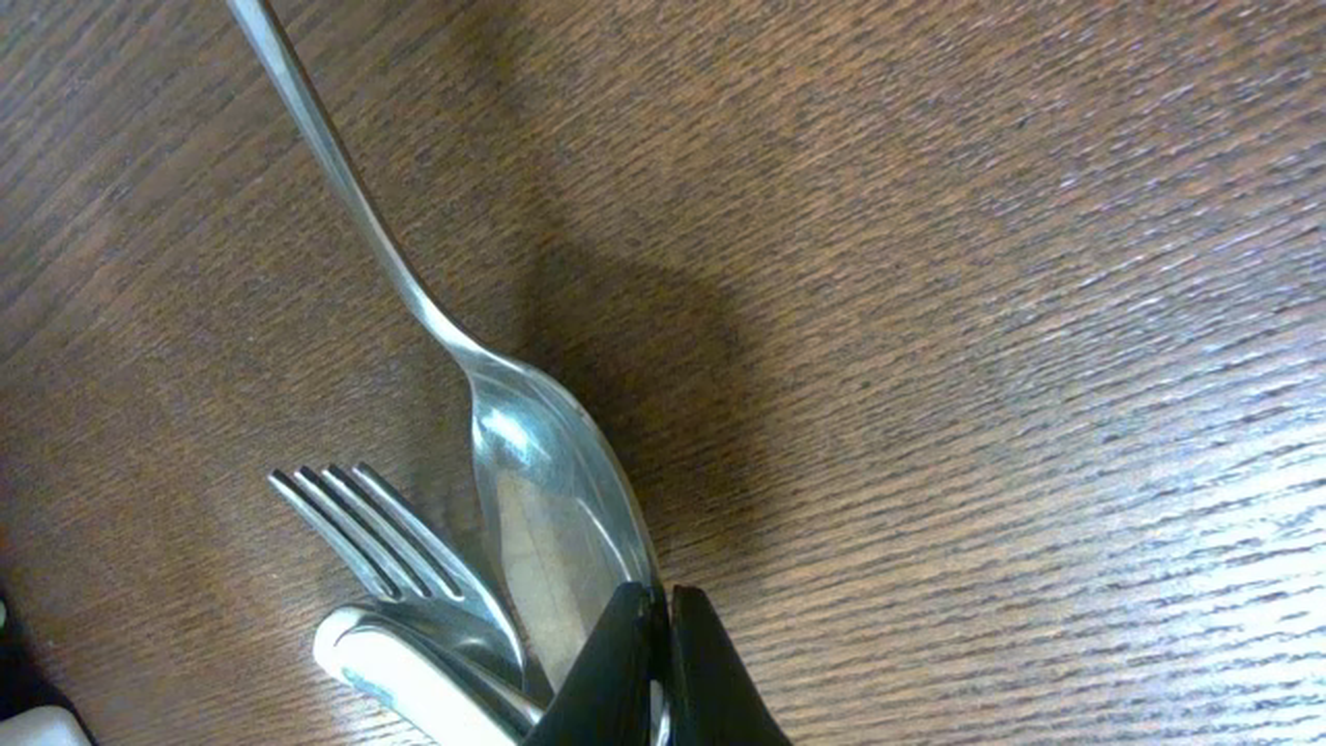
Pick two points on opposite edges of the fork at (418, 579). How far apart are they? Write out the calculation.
Physical size ≈ 5.8 cm
Endpoints: (313, 471), (525, 689)
Size in the image = √((525 − 313)² + (689 − 471)²) = 304 px
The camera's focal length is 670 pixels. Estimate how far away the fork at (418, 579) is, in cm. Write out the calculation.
Depth = focal length × physical size ÷ size in the image = 670 × 5.8 ÷ 304 = 12.8 cm
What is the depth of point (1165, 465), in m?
0.085
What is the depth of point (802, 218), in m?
0.091
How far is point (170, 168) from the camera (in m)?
0.122
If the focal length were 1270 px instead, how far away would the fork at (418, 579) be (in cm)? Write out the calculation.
Depth = focal length × physical size ÷ size in the image = 1270 × 5.8 ÷ 304 = 24.2 cm
